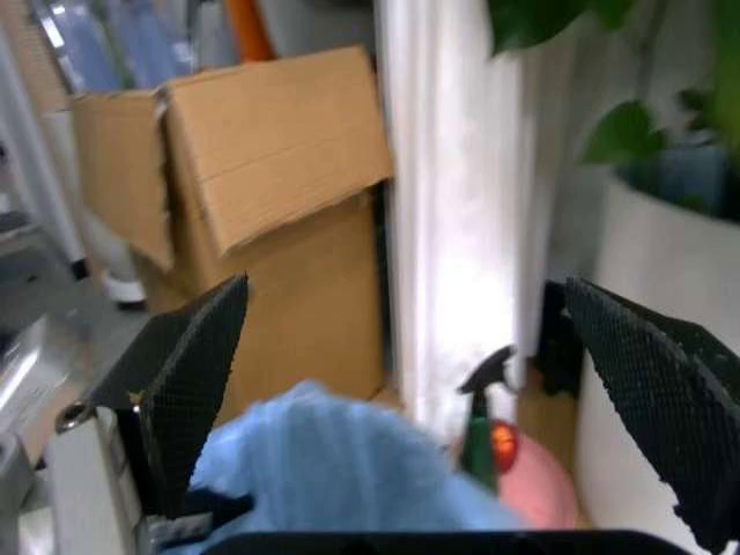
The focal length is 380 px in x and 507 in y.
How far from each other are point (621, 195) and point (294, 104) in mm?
451

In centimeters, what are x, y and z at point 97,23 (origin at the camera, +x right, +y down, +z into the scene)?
(-56.4, -40.5, 77.4)

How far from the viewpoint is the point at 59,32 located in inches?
29.02

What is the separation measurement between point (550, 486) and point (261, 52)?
95.6 cm

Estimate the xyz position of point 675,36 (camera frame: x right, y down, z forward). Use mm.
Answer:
(574, -337, 676)

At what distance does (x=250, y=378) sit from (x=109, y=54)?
2.028 feet

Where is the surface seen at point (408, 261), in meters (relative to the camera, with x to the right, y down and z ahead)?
(0.076, -0.023, 0.649)

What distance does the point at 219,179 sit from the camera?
0.484 meters

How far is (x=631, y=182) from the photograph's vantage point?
465 millimetres

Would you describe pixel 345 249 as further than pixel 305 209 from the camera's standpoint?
Yes

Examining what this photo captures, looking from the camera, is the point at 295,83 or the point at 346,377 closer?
the point at 295,83

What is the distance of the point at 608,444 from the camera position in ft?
1.717

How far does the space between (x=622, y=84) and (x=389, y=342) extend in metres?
0.645

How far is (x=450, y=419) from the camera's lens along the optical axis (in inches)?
27.79

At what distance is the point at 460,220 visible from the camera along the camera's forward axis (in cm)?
59.9

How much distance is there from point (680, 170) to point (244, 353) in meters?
0.646

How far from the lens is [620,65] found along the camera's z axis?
2.488ft

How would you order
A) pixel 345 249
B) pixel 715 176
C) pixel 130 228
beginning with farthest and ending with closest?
pixel 345 249
pixel 130 228
pixel 715 176

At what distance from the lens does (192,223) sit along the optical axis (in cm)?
51.8

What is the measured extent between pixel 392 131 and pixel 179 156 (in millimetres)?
332

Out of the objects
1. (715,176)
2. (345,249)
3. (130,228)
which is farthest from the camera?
(345,249)

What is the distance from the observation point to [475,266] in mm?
615

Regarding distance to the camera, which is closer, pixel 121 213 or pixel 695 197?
pixel 695 197
